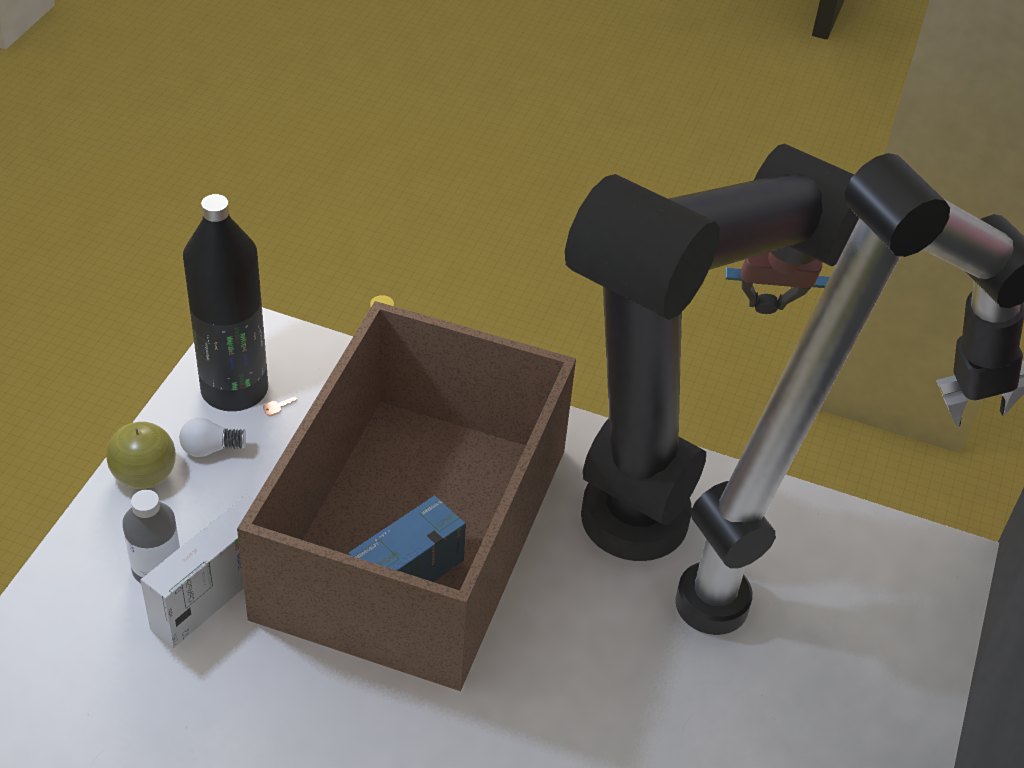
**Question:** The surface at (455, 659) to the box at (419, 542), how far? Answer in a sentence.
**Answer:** As the crow flies, the surface at (455, 659) to the box at (419, 542) is 0.5 feet.

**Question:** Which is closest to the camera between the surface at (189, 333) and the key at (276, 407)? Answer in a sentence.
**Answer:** Looking at the surface at (189, 333) and the key at (276, 407), the camera sits closer to the key at (276, 407).

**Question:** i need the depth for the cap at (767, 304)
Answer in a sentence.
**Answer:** Seen from the camera, the cap at (767, 304) lies at a depth of 6.3 feet.

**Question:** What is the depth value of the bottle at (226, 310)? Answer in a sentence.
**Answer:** The estimated depth of the bottle at (226, 310) from the camera is 6.0 feet.

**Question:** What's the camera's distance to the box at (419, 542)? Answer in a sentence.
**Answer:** From the lens, the box at (419, 542) is about 5.7 feet away.

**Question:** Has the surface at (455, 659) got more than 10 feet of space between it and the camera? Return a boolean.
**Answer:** False

